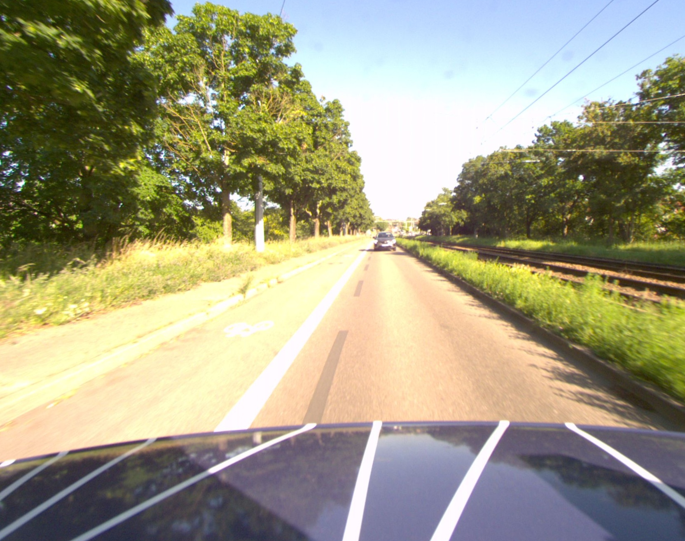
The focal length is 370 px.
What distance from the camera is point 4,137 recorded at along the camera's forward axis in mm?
8439

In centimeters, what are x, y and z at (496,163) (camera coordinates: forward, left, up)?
(4819, -2123, 1459)

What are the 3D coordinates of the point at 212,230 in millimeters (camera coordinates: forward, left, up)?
(63281, 20826, 6690)

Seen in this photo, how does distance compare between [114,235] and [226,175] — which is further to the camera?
[114,235]

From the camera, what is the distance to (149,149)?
28.6 ft

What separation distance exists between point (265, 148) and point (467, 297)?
11260 mm

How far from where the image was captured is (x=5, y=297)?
6536 millimetres

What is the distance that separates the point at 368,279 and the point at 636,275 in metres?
8.16

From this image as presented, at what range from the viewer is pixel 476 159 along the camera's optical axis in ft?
184

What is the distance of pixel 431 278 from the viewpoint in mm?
12585

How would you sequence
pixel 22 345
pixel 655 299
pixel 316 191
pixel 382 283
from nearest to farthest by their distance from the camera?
pixel 22 345
pixel 655 299
pixel 382 283
pixel 316 191

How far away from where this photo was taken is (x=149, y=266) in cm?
1073

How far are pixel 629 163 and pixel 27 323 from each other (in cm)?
3142

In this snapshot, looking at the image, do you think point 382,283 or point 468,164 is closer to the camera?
point 382,283

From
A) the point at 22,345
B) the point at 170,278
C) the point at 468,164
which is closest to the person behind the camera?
the point at 22,345

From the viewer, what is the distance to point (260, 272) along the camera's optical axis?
15.2 meters

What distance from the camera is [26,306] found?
749cm

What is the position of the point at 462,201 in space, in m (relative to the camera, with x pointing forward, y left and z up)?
(60.37, -20.43, 11.49)

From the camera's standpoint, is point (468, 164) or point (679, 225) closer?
point (679, 225)

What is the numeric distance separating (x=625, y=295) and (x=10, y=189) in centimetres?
1954

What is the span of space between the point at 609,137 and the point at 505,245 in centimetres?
1043

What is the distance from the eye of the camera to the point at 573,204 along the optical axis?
4478 centimetres

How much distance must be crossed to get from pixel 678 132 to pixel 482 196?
1090 inches
